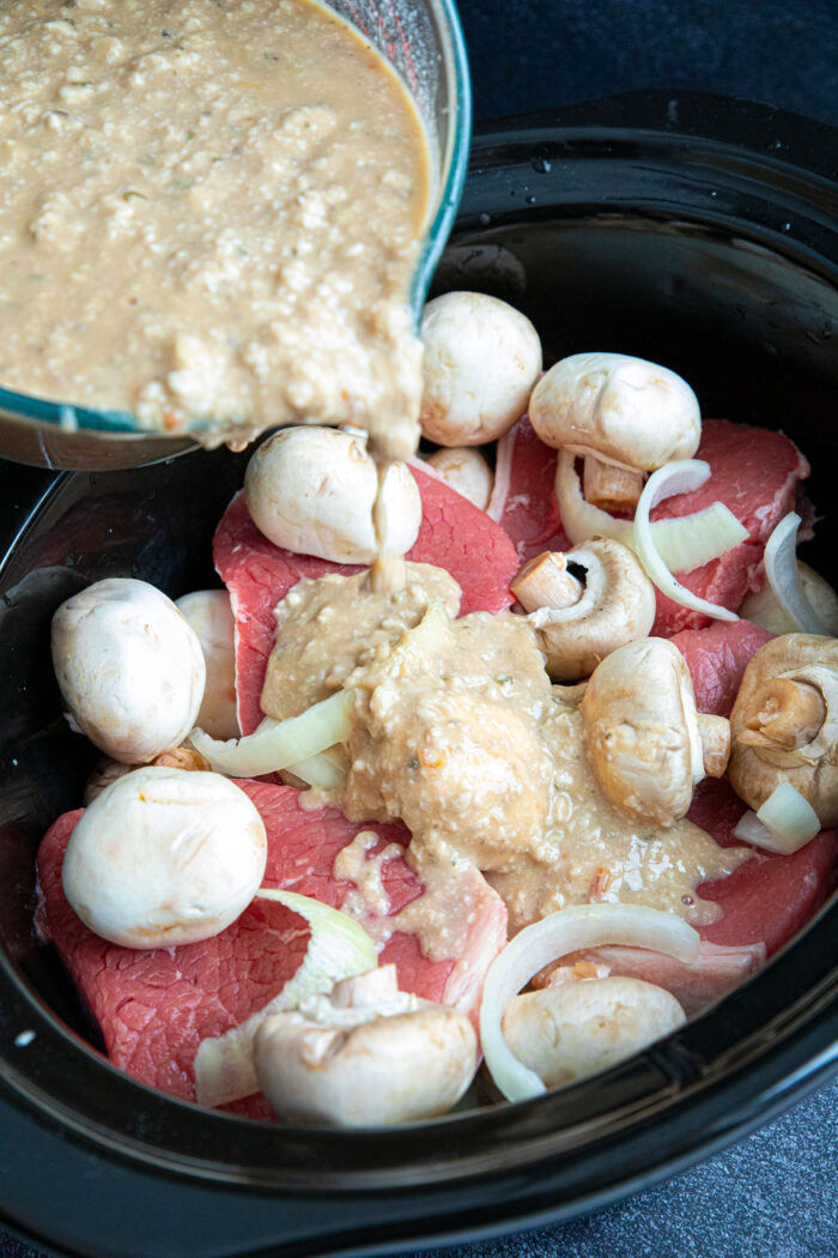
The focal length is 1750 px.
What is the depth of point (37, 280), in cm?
37.4
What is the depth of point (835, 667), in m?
0.43
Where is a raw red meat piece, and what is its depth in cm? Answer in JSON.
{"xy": [249, 948], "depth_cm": 41.9}
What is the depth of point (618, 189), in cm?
50.8
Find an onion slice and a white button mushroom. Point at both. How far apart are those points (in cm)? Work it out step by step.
Onion slice: at (556, 948), depth ≈ 41.8 cm
White button mushroom: at (365, 1056), depth ≈ 35.6 cm
Offset in the image plane ≈ 4.5 cm
Depth offset = 41.8 - 35.6 = 6.2 cm
Straight-line distance = √(offset in the image plane² + depth offset²) = √(4.5² + 6.2²) = 7.7 cm
